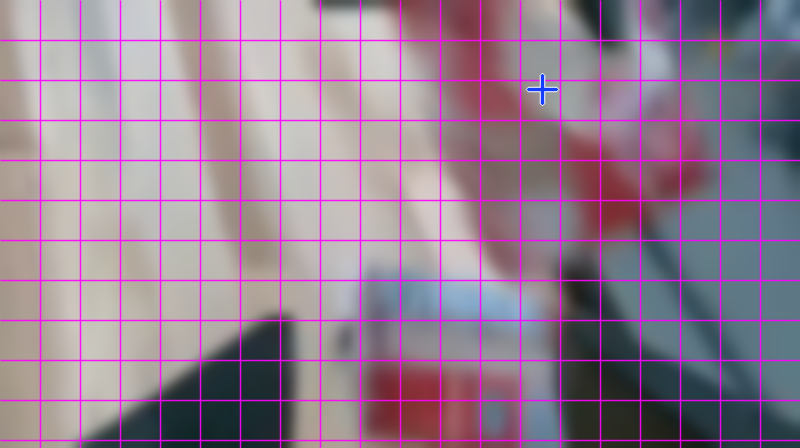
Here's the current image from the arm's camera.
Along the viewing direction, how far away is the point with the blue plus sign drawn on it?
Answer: around 0.243 meters
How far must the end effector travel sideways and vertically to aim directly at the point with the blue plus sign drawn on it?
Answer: right by 0.050 meters, up by 0.014 meters
